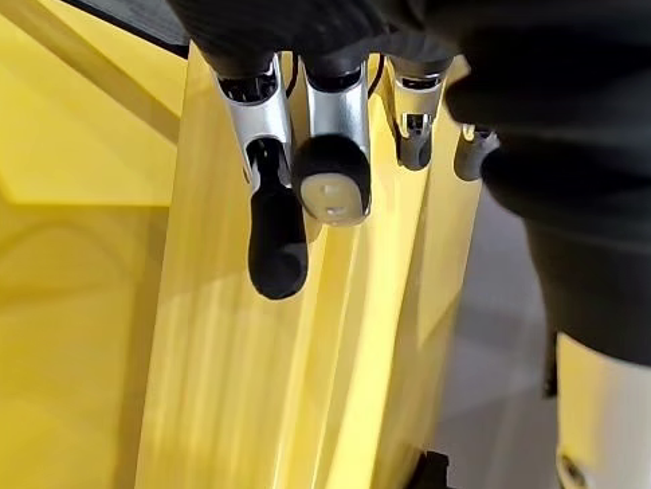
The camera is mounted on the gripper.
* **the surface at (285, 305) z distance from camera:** 5.5 in.
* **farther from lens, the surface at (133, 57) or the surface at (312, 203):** The surface at (133, 57).
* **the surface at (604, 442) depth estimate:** 2.5 in.
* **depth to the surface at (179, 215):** 5.6 in.
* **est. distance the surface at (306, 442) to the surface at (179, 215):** 3.5 in.
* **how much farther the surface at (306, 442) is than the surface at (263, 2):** 3.1 in.
